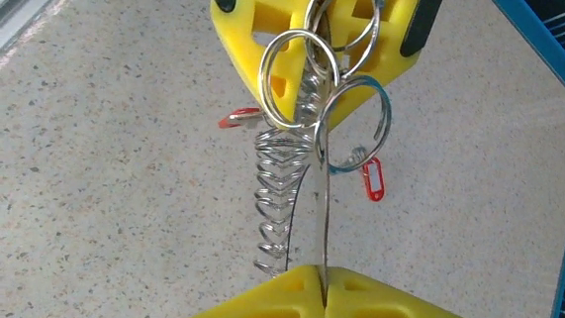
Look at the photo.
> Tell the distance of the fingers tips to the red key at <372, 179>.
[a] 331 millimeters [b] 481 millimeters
a
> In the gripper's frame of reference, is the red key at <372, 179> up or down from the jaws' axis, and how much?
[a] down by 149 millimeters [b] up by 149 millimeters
a
